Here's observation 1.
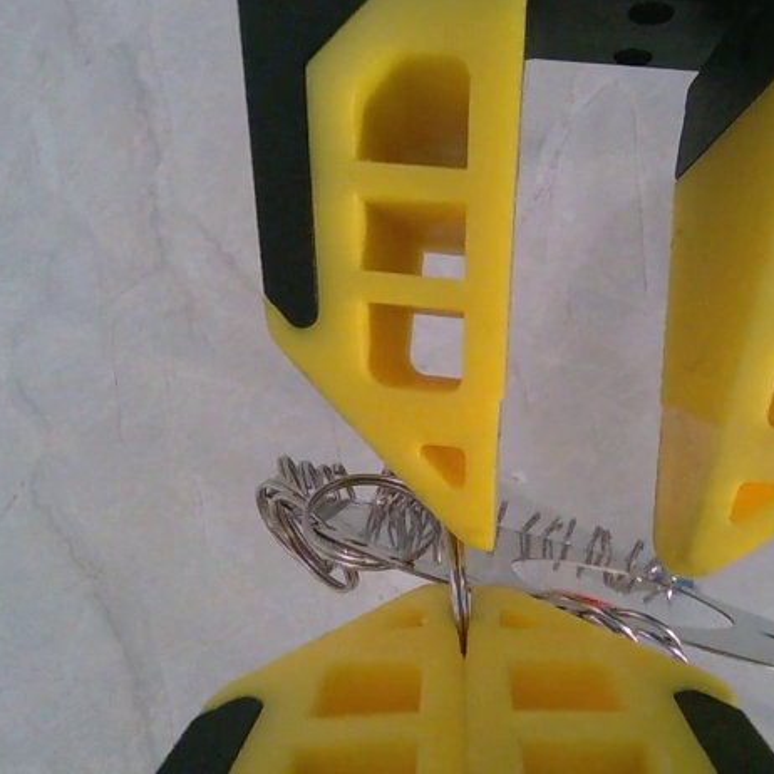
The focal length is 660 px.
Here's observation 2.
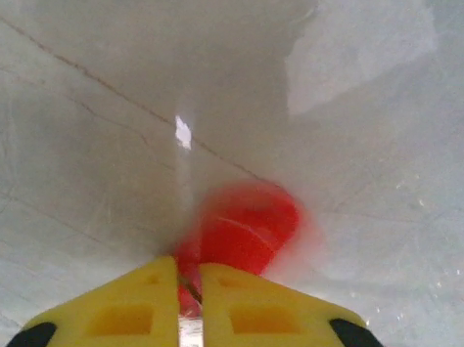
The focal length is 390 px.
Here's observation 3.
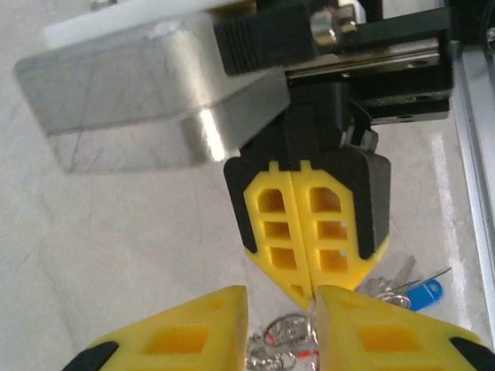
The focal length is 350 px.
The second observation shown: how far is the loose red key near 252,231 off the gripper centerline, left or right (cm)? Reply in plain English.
Best guess: 1.4 cm right.
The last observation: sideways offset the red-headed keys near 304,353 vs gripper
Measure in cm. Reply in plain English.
2.2 cm right, roughly.
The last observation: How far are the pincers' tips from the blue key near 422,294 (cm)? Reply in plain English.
Roughly 24.0 cm.
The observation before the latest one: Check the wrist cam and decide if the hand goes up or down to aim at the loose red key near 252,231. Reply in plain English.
In the picture, up.
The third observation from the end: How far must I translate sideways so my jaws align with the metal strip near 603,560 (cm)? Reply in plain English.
Around 6.7 cm right.
